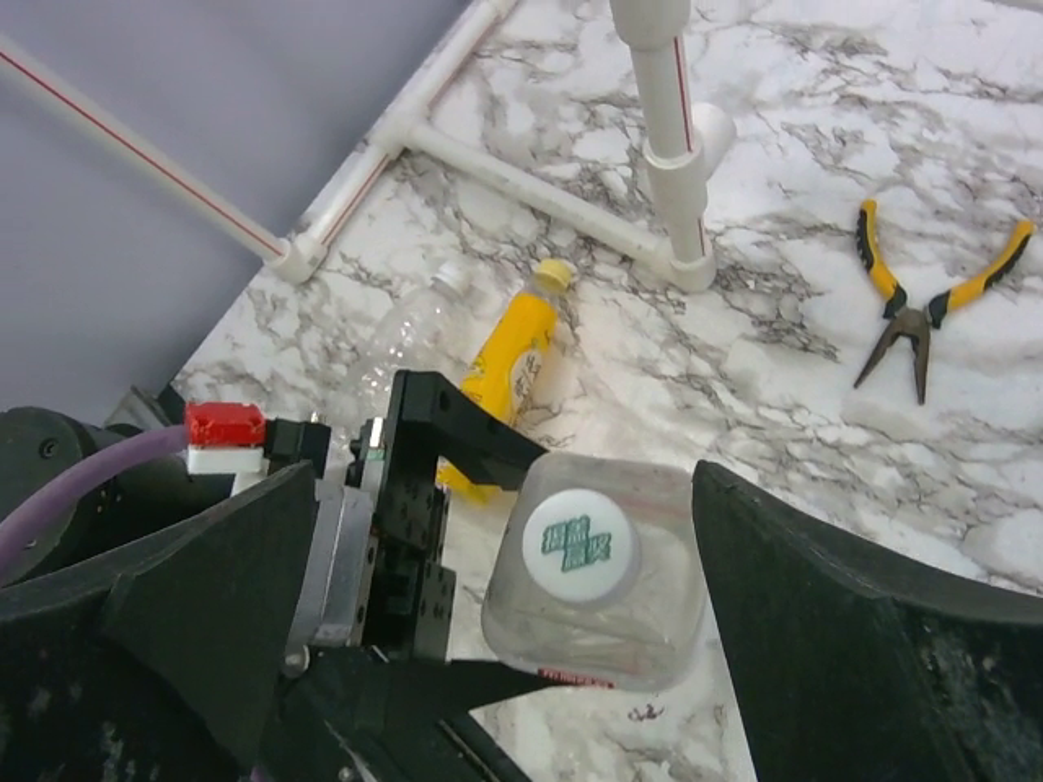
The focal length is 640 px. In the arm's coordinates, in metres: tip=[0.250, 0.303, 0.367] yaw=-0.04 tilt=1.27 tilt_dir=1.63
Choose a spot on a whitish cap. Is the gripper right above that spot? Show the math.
Whitish cap: pixel (579, 544)
Spot straight below the gripper: (540, 503)
Gap right in the picture ≈ 0.009 m
Gap up in the picture ≈ -0.012 m
Picture right, in the arm's axes = (cos(yaw), sin(yaw)) = (cos(-0.04), sin(-0.04)) = (0.999, -0.040)
Picture up, in the arm's axes = (-sin(yaw), cos(yaw)) = (0.040, 0.999)
Move = gap right · picture right + gap up · picture up = 0.009 · (0.999, -0.040) + (-0.012) · (0.040, 0.999) = (0.009, -0.012) m
New position = tip + move = (0.250, 0.303) + (0.009, -0.012) = (0.259, 0.291) m
Distance to move = √(0.009² + (-0.012)²) = 0.015 m
Lined up (within 0.02 m)? 0.015 < 0.02, so yes
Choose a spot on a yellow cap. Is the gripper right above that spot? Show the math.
Yellow cap: pixel (558, 272)
Spot straight below the gripper: (540, 503)
Gap right in the picture ≈ -0.072 m (as if seen from straight overhead; perspective puts the point's pixel right of the landing spot)
Gap up in the picture ≈ 0.260 m
Picture right, in the arm's axes = (cos(yaw), sin(yaw)) = (cos(-0.04), sin(-0.04)) = (0.999, -0.040)
Picture up, in the arm's axes = (-sin(yaw), cos(yaw)) = (0.040, 0.999)
Move = gap right · picture right + gap up · picture up = -0.072 · (0.999, -0.040) + 0.260 · (0.040, 0.999) = (-0.062, 0.263) m
New position = tip + move = (0.250, 0.303) + (-0.062, 0.263) = (0.188, 0.566) m
Distance to move = √((-0.062)² + 0.263²) = 0.270 m
Lined up (within 0.02 m)? 0.270 ≥ 0.02, so no
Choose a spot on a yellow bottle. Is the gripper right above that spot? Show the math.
Yellow bottle: pixel (504, 351)
Spot straight below the gripper: (540, 503)
Gap right in the picture ≈ -0.109 m
Gap up in the picture ≈ 0.179 m
Picture right, in the arm's axes = (cos(yaw), sin(yaw)) = (cos(-0.04), sin(-0.04)) = (0.999, -0.040)
Picture up, in the arm's axes = (-sin(yaw), cos(yaw)) = (0.040, 0.999)
Move = gap right · picture right + gap up · picture up = -0.109 · (0.999, -0.040) + 0.179 · (0.040, 0.999) = (-0.102, 0.183) m
New position = tip + move = (0.250, 0.303) + (-0.102, 0.183) = (0.148, 0.486) m
Distance to move = √((-0.102)² + 0.183²) = 0.210 m
Lined up (within 0.02 m)? 0.210 ≥ 0.02, so no
